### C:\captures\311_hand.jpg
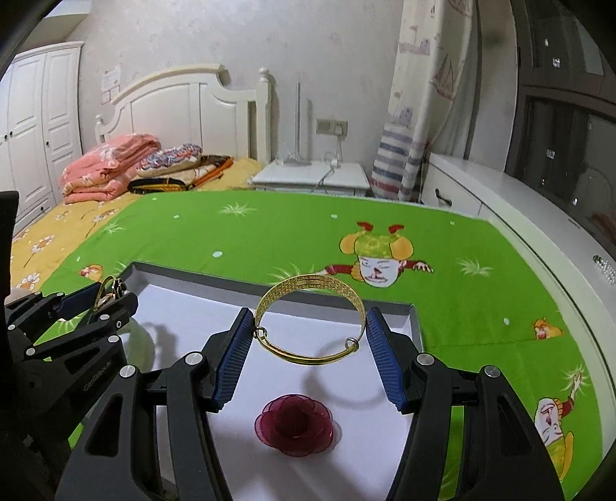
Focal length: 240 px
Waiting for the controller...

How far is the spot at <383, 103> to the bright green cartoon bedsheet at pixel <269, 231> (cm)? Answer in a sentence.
They're about 119.3 centimetres apart.
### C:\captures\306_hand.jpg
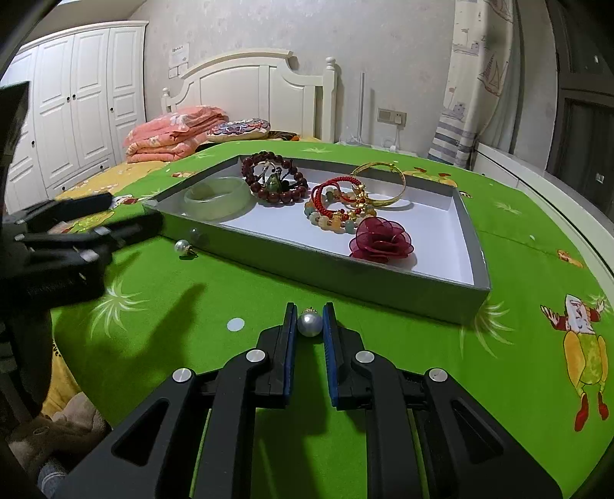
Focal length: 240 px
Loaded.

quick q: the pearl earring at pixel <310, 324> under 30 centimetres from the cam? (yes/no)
yes
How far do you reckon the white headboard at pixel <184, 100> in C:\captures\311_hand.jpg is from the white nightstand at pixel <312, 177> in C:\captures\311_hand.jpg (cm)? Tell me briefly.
Around 99.9 centimetres.
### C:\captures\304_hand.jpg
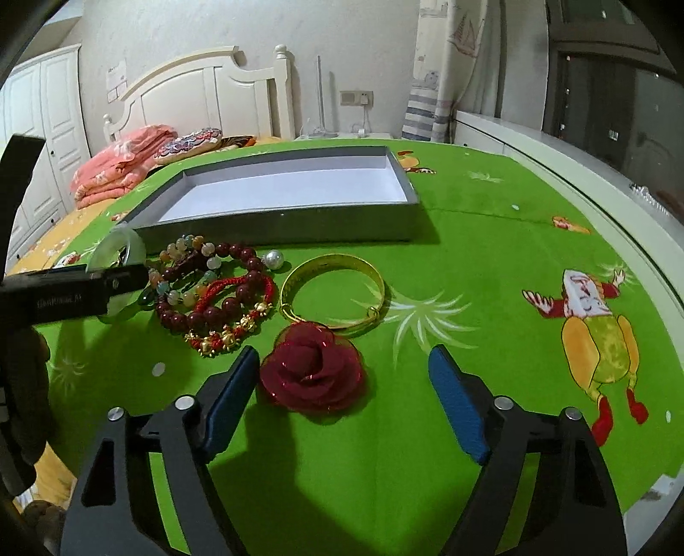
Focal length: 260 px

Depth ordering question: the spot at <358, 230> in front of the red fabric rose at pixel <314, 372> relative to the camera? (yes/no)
no
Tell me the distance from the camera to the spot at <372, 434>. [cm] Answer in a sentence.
It's 9.7 centimetres away.
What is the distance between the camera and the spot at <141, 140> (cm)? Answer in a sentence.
It's about 99.2 centimetres away.
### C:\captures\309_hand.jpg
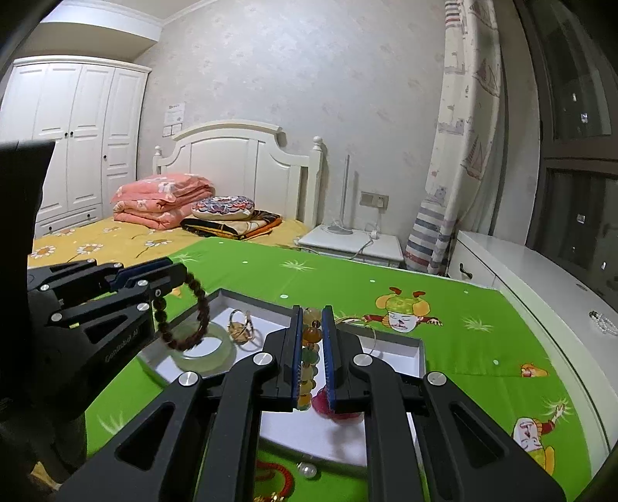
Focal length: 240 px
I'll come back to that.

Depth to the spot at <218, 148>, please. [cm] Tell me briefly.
Roughly 154.0 centimetres.
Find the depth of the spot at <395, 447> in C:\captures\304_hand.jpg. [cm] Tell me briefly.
About 9.2 centimetres from the camera.
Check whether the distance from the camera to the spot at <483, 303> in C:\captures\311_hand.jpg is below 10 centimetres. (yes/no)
no
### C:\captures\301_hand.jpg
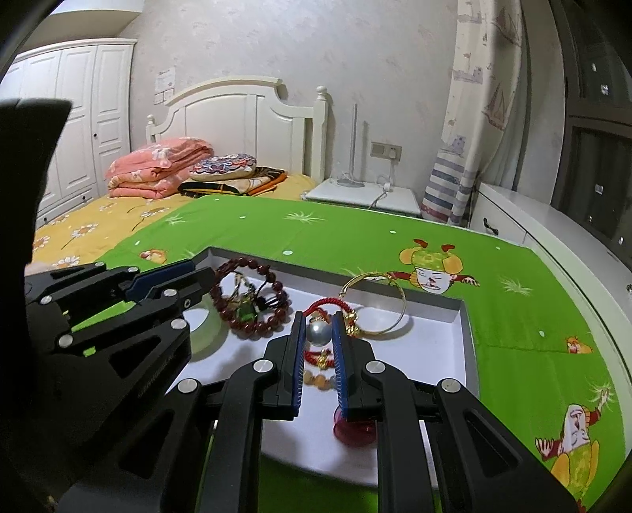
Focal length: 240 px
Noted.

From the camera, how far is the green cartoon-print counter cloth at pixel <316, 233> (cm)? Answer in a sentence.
The camera is 38.8 centimetres from the green cartoon-print counter cloth at pixel <316, 233>.
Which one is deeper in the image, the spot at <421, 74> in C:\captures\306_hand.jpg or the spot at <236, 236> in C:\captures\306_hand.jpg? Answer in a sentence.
The spot at <421, 74> in C:\captures\306_hand.jpg is more distant.
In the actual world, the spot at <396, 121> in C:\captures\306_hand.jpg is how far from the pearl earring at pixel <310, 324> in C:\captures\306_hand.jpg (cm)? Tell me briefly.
145.8 centimetres
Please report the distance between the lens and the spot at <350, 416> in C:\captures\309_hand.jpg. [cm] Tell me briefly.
Somewhere near 18.5 centimetres.
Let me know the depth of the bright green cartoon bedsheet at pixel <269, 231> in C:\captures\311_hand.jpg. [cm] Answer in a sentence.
It's 33.2 centimetres away.
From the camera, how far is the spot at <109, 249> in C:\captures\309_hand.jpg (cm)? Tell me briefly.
88.6 centimetres.
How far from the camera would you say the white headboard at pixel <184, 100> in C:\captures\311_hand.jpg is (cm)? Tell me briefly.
Around 110.1 centimetres.
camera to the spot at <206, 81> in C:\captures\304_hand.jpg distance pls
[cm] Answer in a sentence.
Its depth is about 103.8 centimetres.
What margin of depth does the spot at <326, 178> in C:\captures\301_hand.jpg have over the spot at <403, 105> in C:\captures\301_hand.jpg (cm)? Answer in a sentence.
My estimate is 33.2 centimetres.
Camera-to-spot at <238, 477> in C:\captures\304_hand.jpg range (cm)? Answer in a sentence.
The camera is 8.1 centimetres from the spot at <238, 477> in C:\captures\304_hand.jpg.
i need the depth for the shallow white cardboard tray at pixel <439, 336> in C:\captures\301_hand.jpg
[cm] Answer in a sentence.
It's 20.4 centimetres away.
